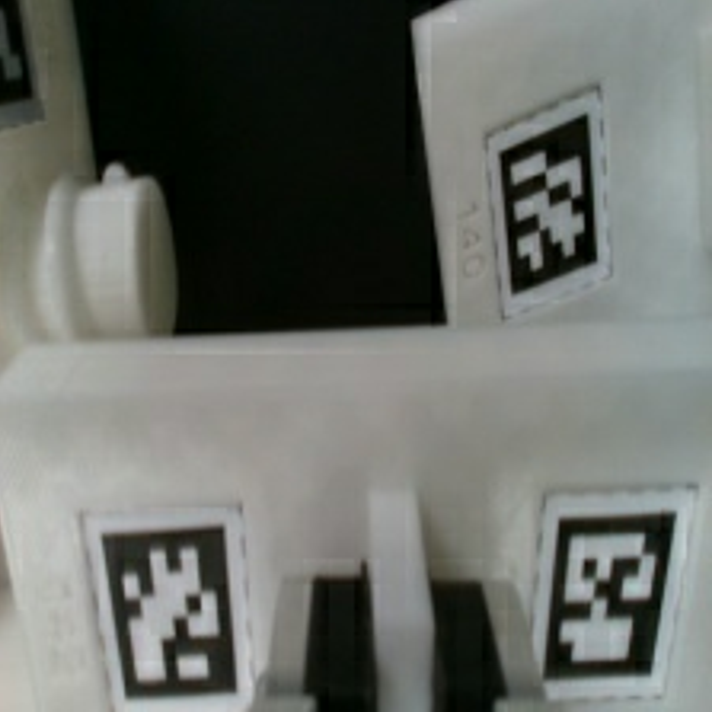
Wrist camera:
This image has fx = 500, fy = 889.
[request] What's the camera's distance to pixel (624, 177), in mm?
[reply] Pixel (624, 177) sits about 114 mm away.
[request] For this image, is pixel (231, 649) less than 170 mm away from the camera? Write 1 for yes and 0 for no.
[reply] 1
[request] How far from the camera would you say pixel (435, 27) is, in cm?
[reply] Around 11.1 cm.
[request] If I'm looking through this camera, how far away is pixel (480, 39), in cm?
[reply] Depth: 11.0 cm.
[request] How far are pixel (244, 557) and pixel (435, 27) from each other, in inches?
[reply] About 3.0 in, straight-line.
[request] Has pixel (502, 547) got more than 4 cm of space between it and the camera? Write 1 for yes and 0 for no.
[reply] 1
